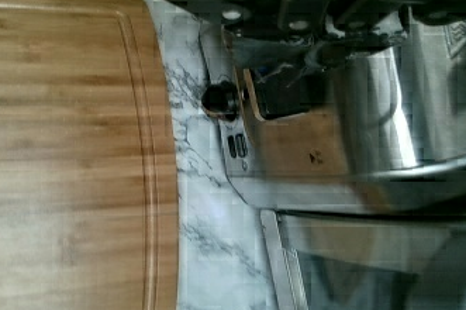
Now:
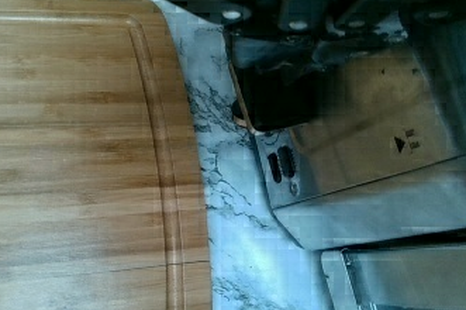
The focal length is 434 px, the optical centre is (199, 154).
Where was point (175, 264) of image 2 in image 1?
[152, 214]
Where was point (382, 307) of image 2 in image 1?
[300, 253]
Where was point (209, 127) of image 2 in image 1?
[181, 104]
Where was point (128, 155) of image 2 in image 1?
[117, 130]
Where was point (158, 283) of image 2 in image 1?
[139, 229]
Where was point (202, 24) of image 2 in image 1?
[179, 13]
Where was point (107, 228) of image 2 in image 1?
[100, 188]
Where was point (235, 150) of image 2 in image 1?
[202, 123]
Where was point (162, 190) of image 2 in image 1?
[144, 158]
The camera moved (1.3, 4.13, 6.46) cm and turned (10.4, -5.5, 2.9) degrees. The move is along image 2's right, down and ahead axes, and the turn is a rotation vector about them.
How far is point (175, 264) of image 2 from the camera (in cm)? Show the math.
Same point in image 1: (152, 214)
Lens distortion: small
Corrected for the turn = (152, 214) rotated by (-10.4, 5.5, -2.9) degrees = (198, 298)
Shift in y = 298 − 264 = 34 px
Pixels from centre = 298 − 154 = 144 px
Depth = (focal length × move down − pixels from centre × move ahead) / shift = (434 × 4.13 − 144 × 6.46) / 34 = (1792.42 − 930.24) / 34 = 862.18 / 34 = 25.4 cm
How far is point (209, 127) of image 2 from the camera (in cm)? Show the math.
Same point in image 1: (181, 104)
Lens distortion: small
Corrected for the turn = (181, 104) rotated by (-10.4, 5.5, -2.9) degrees = (222, 183)
Shift in y = 183 − 127 = 56 px
Pixels from centre = 183 − 154 = 29 px
Depth = (focal length × move down − pixels from centre × move ahead) / shift = (434 × 4.13 − 29 × 6.46) / 56 = (1792.42 − 187.34) / 56 = 1605.08 / 56 = 28.7 cm
